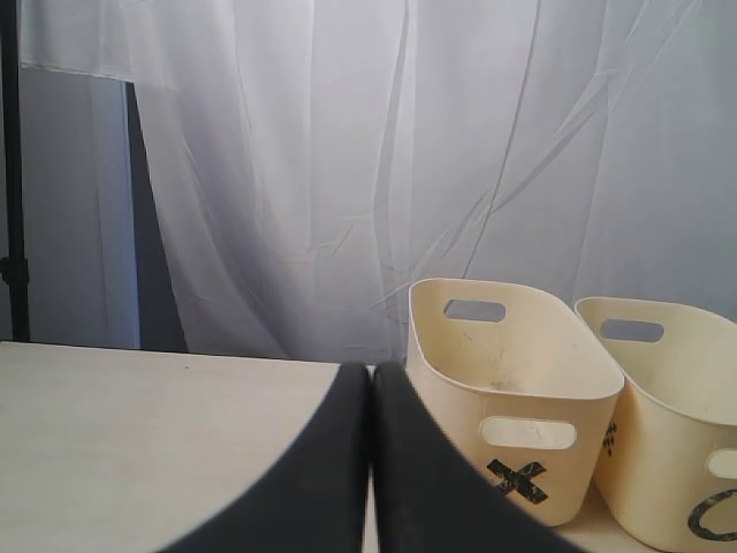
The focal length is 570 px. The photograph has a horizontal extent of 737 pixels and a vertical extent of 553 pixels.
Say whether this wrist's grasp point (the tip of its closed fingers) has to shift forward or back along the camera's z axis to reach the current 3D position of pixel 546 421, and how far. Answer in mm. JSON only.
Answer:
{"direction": "forward", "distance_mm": 351}

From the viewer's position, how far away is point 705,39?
72.6 cm

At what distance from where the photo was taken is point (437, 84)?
760mm

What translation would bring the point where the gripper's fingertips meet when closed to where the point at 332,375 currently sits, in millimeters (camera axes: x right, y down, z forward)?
(-46, 127, 607)

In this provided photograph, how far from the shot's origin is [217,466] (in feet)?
1.81

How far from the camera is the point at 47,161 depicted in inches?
38.24

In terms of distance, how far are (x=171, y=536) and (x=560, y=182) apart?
2.084 ft

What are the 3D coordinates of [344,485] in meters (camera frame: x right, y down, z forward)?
(-0.003, 0.030, 0.073)

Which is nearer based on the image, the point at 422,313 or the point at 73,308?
the point at 422,313

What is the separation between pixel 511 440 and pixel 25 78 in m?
0.88

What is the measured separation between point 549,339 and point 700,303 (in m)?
0.36

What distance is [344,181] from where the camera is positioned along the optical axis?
82.3 centimetres

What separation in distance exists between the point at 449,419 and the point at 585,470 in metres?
0.13

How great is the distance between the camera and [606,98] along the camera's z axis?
0.76 meters

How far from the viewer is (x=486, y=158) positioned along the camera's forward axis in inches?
31.12

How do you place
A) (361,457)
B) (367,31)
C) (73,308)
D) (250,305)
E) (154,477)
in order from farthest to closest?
(73,308) → (250,305) → (367,31) → (154,477) → (361,457)

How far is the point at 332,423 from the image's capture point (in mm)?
89

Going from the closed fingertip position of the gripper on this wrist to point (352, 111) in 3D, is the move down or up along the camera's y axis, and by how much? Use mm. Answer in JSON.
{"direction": "up", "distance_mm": 225}

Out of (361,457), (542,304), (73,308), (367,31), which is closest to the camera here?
(361,457)

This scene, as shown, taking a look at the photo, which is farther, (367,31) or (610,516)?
(367,31)

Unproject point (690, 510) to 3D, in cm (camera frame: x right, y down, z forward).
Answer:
(27.5, 22.1, 48.7)

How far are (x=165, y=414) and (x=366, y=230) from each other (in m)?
0.38

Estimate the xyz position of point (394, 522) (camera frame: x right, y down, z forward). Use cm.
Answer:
(0.3, 3.2, 6.7)

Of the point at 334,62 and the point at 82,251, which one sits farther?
the point at 82,251

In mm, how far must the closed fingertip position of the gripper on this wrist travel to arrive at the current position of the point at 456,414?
377

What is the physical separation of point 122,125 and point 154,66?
0.16 metres

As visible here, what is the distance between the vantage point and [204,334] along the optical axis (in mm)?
1054
